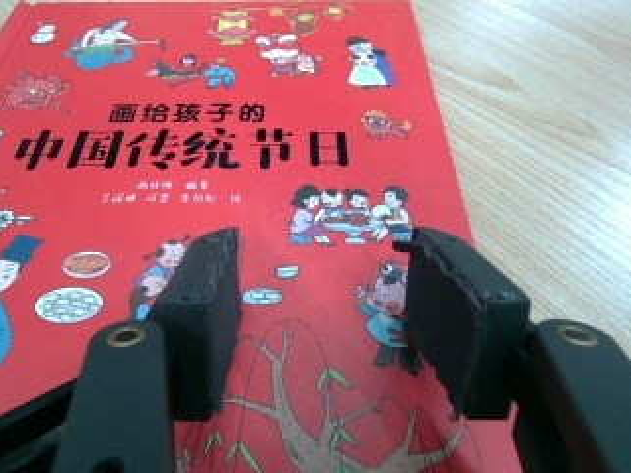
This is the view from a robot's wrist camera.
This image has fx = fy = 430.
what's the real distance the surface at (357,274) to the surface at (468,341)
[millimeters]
48
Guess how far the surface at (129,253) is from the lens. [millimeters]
116
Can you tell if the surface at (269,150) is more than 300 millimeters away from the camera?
nope
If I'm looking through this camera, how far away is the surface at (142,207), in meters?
0.125
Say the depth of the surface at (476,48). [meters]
0.192
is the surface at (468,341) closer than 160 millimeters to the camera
yep
